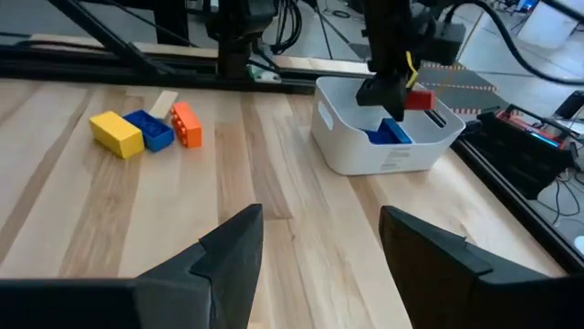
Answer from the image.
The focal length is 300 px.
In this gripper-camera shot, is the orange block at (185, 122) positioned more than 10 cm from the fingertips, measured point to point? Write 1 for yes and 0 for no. 1
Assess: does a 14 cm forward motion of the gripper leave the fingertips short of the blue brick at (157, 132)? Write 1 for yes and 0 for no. 1
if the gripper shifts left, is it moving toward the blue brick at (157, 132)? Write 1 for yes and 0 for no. 1
